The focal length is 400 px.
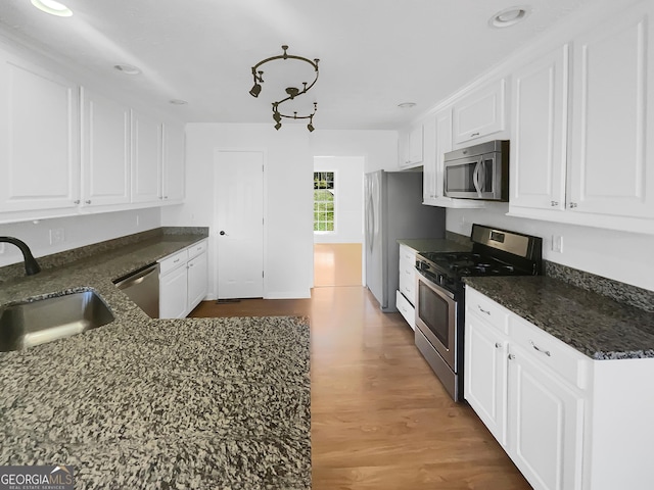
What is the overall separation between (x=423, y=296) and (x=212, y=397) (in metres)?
2.63

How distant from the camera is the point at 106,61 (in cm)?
274

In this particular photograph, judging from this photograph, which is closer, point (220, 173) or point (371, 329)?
point (371, 329)

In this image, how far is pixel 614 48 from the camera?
5.67ft

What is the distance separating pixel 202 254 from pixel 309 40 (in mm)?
3414

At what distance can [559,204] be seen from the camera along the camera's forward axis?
208cm

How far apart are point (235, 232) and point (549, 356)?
443cm

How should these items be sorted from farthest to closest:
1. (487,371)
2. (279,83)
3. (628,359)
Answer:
(279,83)
(487,371)
(628,359)

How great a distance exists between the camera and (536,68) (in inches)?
89.7

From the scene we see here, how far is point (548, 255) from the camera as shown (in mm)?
2654

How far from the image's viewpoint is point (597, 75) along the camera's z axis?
5.98ft

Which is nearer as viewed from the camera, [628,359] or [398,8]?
[628,359]

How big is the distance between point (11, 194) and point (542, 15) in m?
2.93

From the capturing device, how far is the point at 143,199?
4.00 metres

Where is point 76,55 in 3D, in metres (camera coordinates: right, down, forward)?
(-1.64, -1.24, 2.61)

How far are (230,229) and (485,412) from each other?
159 inches

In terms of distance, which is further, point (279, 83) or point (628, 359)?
point (279, 83)

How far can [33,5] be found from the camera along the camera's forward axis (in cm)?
192

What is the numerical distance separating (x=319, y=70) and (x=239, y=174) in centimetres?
272

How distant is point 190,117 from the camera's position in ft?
16.1

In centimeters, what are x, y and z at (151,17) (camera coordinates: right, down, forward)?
(-91, -118, 208)

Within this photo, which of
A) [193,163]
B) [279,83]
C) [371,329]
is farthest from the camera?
[193,163]

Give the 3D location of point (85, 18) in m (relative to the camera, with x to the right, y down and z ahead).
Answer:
(-1.26, -1.18, 2.09)
